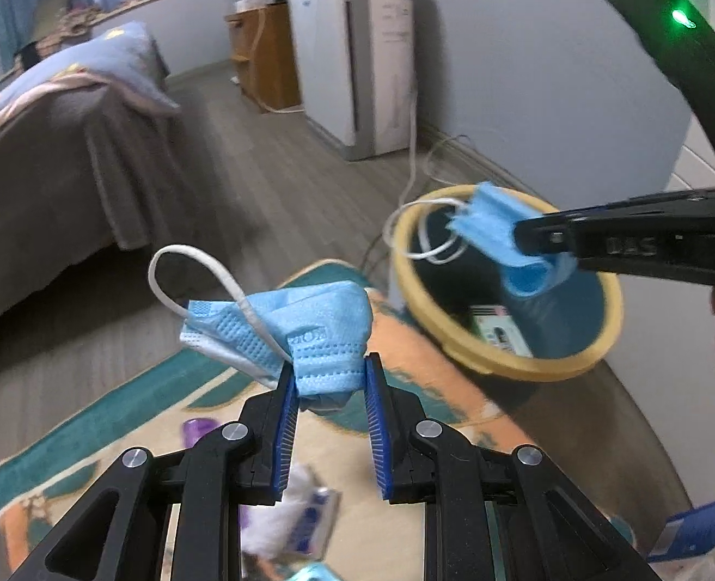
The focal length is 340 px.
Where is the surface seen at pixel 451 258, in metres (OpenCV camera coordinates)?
(0.128, -0.042, 0.444)

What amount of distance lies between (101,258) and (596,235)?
3.313 feet

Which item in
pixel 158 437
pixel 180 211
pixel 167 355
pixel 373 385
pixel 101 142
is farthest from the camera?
pixel 180 211

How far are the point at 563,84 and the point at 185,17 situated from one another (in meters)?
2.933

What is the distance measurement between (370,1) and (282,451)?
3.096 feet

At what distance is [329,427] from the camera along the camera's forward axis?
0.795 ft

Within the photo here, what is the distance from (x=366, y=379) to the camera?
0.109 m

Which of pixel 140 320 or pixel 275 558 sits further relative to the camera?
pixel 140 320

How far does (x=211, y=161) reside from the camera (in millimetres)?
1026

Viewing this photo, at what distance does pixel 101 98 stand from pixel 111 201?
18.9cm

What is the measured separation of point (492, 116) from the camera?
0.731 m

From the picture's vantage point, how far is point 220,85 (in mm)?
1826

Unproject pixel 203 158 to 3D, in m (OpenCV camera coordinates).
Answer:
(-0.552, -0.480, 1.055)

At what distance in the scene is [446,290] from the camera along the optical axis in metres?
0.497

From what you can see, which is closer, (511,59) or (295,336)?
(295,336)

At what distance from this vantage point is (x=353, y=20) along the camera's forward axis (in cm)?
64.2

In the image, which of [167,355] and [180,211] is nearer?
[167,355]

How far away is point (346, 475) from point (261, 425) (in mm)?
173

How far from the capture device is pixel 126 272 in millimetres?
688

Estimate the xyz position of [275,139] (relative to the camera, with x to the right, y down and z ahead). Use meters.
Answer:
(-0.292, -0.550, 1.105)

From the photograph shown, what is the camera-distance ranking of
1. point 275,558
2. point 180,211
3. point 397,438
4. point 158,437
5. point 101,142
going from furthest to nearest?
point 180,211, point 101,142, point 158,437, point 275,558, point 397,438

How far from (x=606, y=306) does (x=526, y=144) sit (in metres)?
0.558

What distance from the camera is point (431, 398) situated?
25.1 centimetres
